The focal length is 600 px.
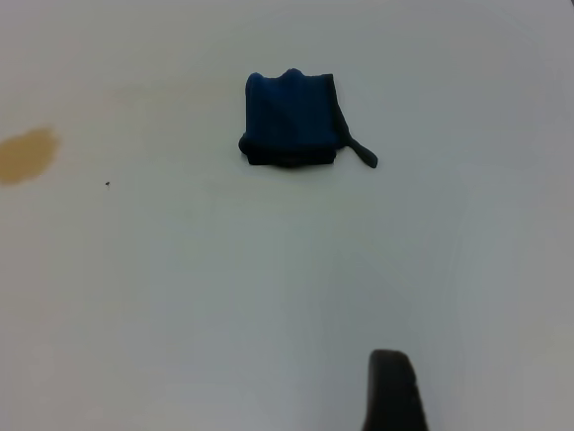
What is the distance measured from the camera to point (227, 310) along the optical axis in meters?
0.506

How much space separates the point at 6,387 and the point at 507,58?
1.911 ft

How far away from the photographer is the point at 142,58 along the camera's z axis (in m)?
0.670

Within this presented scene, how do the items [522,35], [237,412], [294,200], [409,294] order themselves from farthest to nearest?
[522,35], [294,200], [409,294], [237,412]

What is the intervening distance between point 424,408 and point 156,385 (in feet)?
0.684

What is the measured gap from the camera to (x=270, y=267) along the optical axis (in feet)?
1.731

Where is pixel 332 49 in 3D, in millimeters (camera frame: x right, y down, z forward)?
(50, -184, 674)

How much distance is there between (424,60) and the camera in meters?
0.663

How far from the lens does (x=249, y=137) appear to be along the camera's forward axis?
58.5cm

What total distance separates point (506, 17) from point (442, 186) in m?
0.257

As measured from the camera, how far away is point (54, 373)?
48.0 centimetres

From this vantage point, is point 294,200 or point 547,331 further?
point 294,200

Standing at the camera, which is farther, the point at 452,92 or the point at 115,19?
the point at 115,19

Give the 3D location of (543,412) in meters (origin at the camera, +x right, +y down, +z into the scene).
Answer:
(0.195, 0.150, 0.457)

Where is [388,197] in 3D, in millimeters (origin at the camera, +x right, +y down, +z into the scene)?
(96, -17, 566)

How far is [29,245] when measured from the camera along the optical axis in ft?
1.784

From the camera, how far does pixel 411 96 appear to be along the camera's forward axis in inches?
24.99

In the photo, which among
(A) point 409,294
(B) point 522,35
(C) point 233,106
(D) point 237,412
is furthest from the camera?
(B) point 522,35

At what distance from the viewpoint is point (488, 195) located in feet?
1.856

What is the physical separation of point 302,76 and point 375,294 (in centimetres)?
25.0

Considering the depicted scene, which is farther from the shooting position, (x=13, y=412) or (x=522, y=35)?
(x=522, y=35)

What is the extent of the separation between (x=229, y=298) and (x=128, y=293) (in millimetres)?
87

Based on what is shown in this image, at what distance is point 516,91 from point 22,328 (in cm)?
52.8
